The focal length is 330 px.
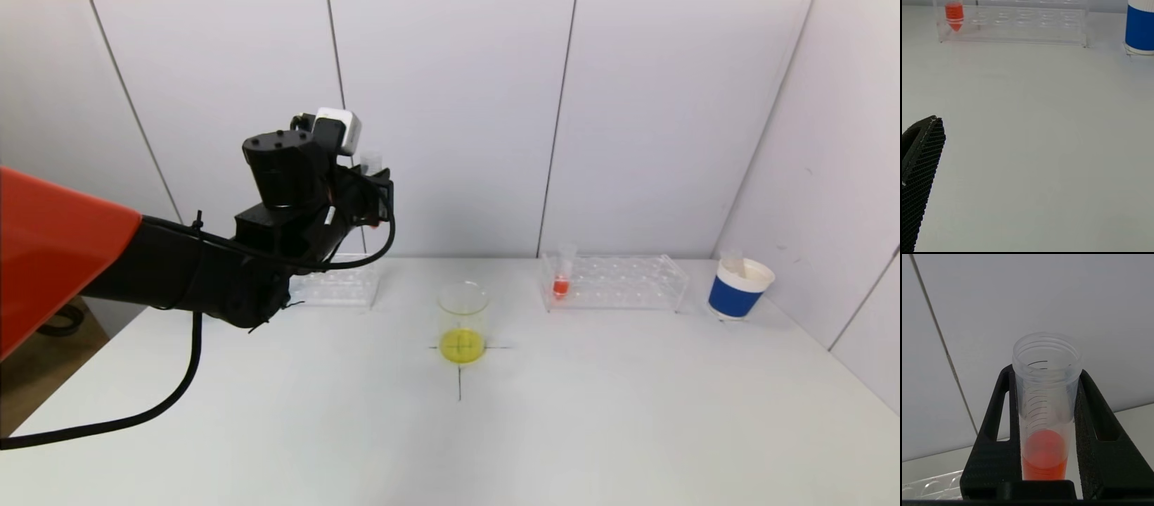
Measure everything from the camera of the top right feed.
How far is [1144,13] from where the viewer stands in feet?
1.507

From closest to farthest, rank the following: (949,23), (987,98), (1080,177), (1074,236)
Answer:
(1074,236)
(1080,177)
(987,98)
(949,23)

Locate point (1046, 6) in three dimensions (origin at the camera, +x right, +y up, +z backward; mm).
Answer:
(39, 242, -671)

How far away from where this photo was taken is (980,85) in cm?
42.4

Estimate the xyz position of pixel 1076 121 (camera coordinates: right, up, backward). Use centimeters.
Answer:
(5.4, 0.4, -36.1)

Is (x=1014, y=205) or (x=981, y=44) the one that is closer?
(x=1014, y=205)

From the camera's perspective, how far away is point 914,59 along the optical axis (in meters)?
0.481

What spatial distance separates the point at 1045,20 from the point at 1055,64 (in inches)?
5.15

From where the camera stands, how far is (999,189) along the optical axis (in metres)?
0.282

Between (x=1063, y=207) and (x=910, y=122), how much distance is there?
0.194 meters

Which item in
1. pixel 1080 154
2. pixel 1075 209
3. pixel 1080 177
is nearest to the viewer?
pixel 1075 209

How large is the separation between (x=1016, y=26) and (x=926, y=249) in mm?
400

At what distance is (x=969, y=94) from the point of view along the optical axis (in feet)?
1.332

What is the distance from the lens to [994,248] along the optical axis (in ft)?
0.773

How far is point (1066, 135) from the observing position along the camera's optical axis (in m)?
0.343

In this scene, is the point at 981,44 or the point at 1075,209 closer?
the point at 1075,209

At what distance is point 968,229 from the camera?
0.250 metres

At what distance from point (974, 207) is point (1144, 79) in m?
0.297

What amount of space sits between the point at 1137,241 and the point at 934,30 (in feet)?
1.575

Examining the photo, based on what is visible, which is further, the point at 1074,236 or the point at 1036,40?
the point at 1036,40

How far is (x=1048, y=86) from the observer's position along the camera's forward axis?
1.388 feet

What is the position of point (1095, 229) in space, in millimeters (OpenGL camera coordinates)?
(52, -80, -249)

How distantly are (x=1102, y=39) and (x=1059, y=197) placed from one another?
1.163 ft
